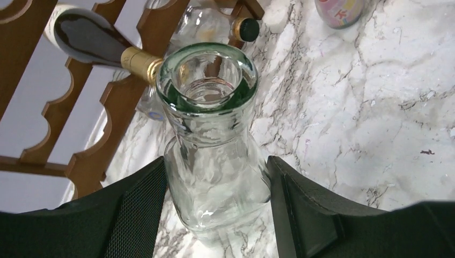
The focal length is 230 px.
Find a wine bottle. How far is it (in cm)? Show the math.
Pixel: (79, 31)
Edges: (95, 65), (114, 27)
Apparent span = sqrt((114 - 95)**2 + (65 - 27)**2) = 42 px
Actual span ~ 5.4 cm
Depth = focal length * actual span / apparent span = 230 * 5.4 / 42 = 29.6 cm
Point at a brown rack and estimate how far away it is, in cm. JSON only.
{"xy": [26, 13], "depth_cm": 19.3}
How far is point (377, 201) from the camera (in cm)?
21.4
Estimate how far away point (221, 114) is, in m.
0.087
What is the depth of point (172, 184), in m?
0.127
